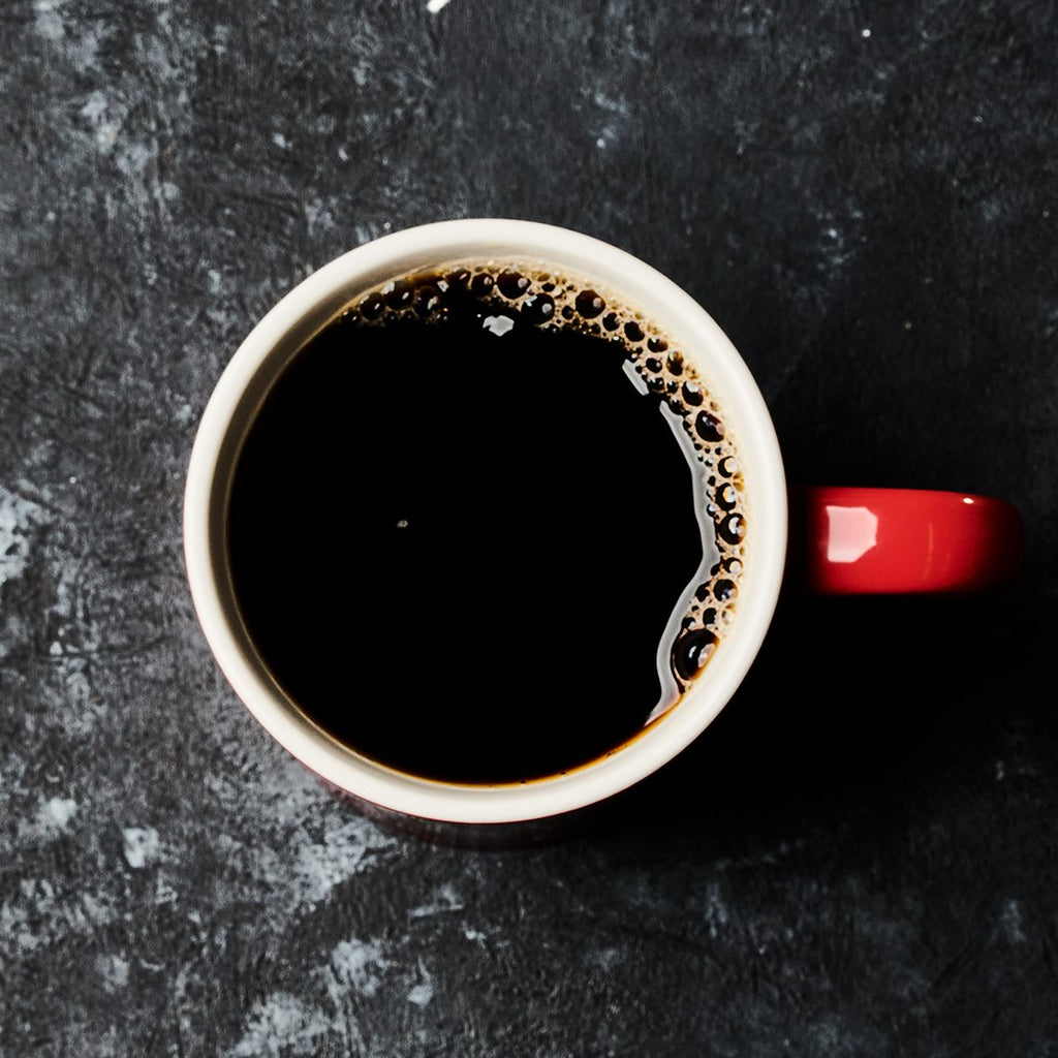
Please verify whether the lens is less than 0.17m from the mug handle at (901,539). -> no
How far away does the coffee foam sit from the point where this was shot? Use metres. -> 0.301m
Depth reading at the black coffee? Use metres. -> 0.298m
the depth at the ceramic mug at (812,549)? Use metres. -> 0.280m
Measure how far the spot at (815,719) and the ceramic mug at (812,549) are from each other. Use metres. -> 0.065m
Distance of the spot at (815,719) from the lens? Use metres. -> 0.338m
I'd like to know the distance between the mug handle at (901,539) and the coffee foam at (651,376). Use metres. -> 0.048m
